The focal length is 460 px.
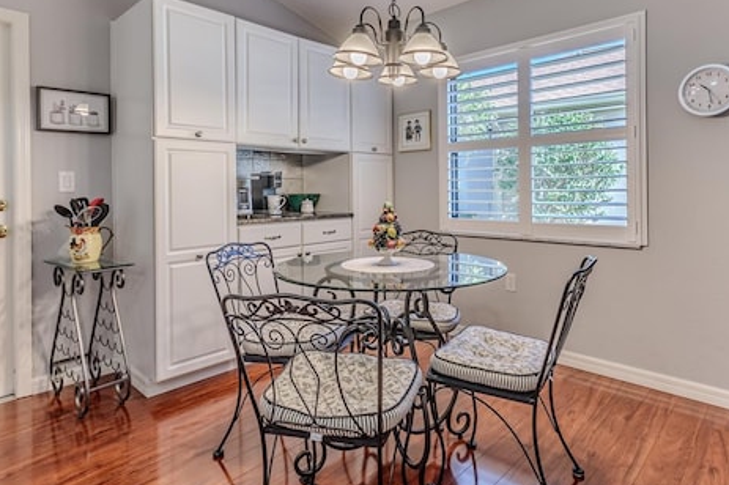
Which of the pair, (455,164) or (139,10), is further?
(455,164)

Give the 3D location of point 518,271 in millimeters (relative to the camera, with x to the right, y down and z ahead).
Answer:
(1061, 194, 3111)

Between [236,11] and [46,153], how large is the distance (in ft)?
5.20

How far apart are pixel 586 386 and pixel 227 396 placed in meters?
2.05

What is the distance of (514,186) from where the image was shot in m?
3.10

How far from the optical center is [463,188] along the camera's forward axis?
135 inches

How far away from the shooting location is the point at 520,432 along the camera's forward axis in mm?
2202

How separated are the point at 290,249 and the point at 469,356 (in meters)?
1.78

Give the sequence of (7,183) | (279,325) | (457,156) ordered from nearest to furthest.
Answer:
1. (279,325)
2. (7,183)
3. (457,156)

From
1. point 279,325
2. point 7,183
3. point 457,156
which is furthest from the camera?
point 457,156

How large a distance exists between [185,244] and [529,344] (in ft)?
6.40

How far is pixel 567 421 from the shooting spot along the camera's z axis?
228 cm

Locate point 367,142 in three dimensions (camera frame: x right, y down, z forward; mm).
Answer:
(35, -810, 3684)

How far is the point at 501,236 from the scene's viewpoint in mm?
3175

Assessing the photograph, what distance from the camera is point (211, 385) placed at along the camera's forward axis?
2.89 m

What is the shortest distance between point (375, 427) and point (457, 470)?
2.40 ft

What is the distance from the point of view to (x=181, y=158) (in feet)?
8.83

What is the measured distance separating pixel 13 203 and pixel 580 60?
133 inches

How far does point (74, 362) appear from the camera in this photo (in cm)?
294

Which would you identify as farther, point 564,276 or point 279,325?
point 564,276

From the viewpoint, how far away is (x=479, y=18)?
10.5 feet

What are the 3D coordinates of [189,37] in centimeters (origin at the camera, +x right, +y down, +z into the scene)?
(-100, -119, 266)
